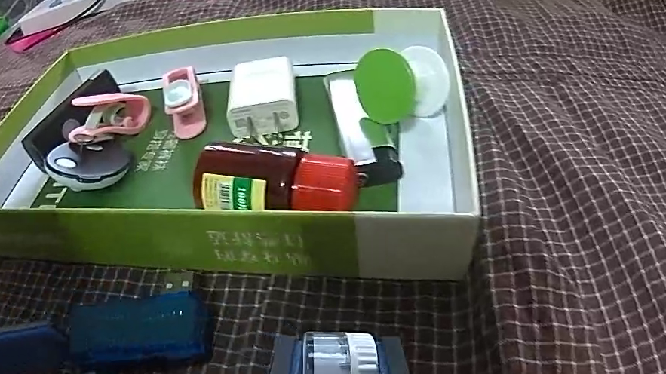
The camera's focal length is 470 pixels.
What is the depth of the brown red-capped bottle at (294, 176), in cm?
16.7
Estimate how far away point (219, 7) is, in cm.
32.8
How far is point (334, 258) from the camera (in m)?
0.15
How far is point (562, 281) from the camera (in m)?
0.14
